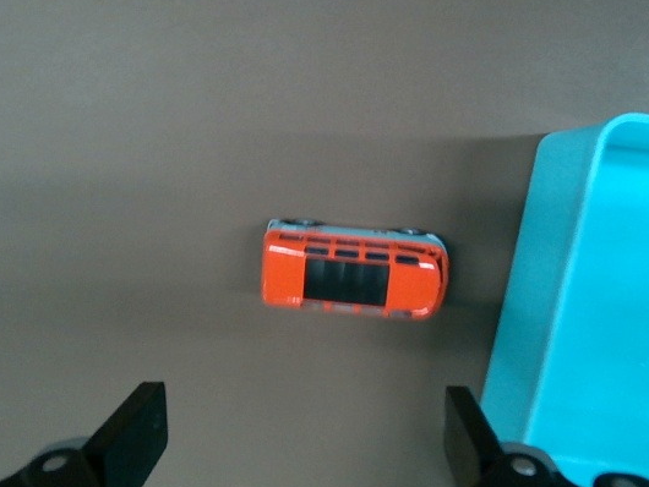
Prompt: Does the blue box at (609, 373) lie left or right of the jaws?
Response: Right.

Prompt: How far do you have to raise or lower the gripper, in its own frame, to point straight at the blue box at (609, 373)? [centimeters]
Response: 7.4 centimeters down.

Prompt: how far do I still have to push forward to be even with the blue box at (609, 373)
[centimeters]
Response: 17.7 centimeters.

